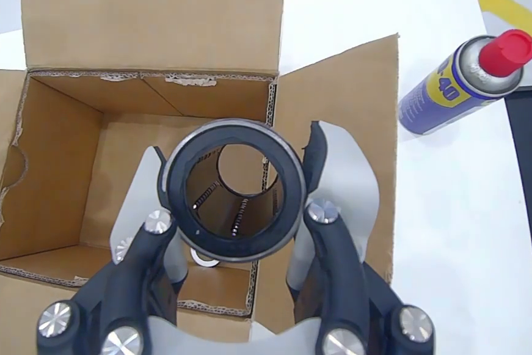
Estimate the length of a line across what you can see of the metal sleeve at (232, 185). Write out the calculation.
True span ≈ 4.7 cm
Edge pixels: (198, 129), (274, 252)
Span in pixels = √((274 - 198)² + (252 - 129)²) = 145 px
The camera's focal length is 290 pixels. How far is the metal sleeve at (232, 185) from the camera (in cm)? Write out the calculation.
Distance = focal length × true span / span in pixels = 290 × 4.7 / 145 = 9.4 cm
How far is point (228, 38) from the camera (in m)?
0.290
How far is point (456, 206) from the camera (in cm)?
38.2
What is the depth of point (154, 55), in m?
0.305
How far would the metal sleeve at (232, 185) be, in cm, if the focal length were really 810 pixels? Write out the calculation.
Distance = focal length × true span / span in pixels = 810 × 4.7 / 145 = 26.3 cm
